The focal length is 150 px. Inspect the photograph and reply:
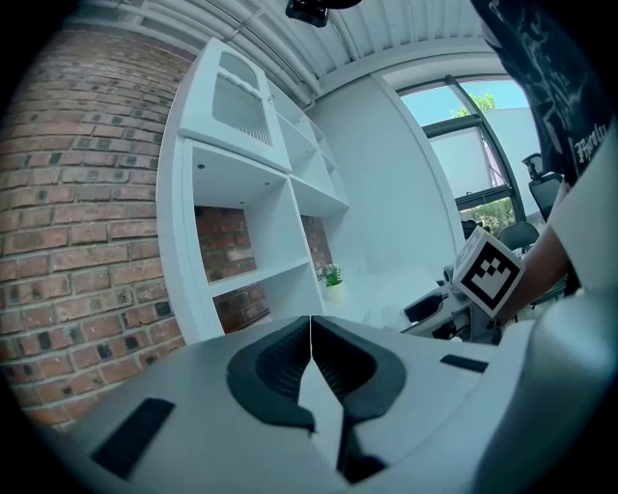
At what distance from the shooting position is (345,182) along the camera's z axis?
1.058 meters

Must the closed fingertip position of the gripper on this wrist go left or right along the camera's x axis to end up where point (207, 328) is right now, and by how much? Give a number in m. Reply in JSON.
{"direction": "left", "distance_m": 0.135}

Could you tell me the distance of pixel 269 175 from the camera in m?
0.345

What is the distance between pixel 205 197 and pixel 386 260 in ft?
3.496

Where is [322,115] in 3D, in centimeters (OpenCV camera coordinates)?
(14.0, -133.4, 119.2)

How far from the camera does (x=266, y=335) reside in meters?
0.076

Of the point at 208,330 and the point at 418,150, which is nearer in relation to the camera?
the point at 208,330

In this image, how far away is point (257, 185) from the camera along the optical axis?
0.376 meters

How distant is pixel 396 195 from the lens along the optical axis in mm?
954

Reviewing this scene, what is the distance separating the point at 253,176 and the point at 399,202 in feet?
3.361

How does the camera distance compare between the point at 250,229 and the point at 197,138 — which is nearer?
the point at 197,138

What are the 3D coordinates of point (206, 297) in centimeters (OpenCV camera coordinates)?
(-13.1, 6.7, 15.9)

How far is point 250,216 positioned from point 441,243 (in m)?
1.273

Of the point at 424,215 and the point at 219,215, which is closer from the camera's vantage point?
the point at 219,215

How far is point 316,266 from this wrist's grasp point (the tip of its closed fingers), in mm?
925

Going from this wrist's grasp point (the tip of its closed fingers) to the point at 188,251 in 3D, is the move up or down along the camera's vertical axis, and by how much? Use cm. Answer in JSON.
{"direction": "up", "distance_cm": 4.6}

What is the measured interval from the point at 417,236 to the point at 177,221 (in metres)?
1.235

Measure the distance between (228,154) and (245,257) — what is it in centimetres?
41.4

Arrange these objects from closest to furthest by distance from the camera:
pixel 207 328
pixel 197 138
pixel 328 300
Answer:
pixel 207 328
pixel 197 138
pixel 328 300

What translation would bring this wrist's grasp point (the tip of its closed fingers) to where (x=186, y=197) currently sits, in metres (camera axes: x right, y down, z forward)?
(-0.176, -0.121, 0.053)

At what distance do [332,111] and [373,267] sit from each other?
1538 mm

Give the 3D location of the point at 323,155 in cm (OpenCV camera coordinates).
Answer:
(9.7, -56.0, 82.0)

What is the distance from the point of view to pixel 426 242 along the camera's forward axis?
0.907 metres

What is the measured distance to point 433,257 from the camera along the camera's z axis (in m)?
0.896

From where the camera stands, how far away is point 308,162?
0.777 meters

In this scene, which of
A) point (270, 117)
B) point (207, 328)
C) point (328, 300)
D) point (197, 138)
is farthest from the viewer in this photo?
point (328, 300)

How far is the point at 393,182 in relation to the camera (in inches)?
37.90
